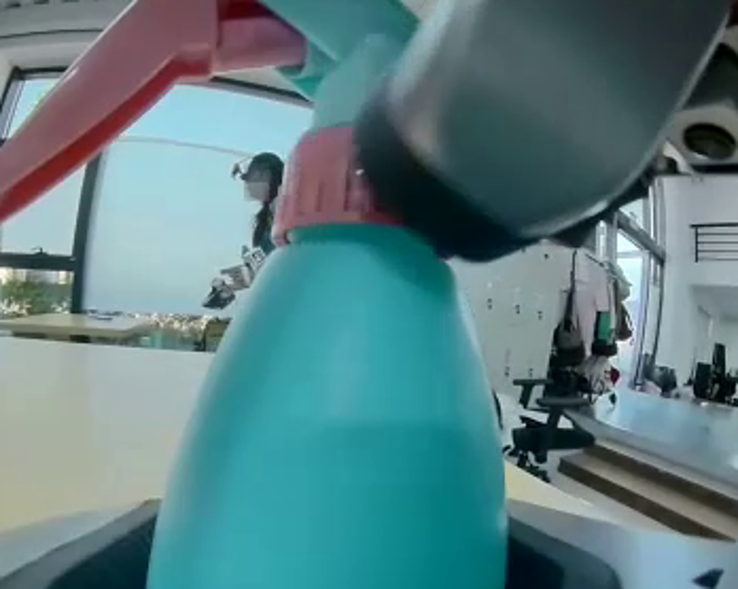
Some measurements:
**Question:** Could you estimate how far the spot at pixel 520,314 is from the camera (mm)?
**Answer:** 2211 millimetres

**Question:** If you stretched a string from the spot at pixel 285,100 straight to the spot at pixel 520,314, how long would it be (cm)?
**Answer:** 220.7 centimetres

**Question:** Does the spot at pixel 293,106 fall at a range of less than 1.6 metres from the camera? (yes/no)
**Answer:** no

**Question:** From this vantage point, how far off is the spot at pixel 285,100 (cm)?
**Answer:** 209.8 centimetres

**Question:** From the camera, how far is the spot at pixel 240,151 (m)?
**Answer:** 1.984 metres

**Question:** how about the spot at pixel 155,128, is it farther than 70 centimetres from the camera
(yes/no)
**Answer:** yes

